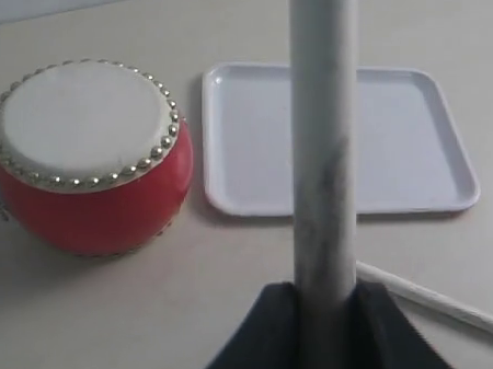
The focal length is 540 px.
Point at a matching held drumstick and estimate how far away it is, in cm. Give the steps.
Position in the image: (323, 160)
Opposite edges: (294, 203), (354, 203)
Span in the image = 354 - 294 = 60 px
Actual span ≈ 1.2 cm
Depth = focal length * actual span / span in the image = 540 * 1.2 / 60 = 10.8 cm
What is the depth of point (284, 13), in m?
0.636
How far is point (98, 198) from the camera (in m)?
0.350
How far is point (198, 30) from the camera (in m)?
0.592
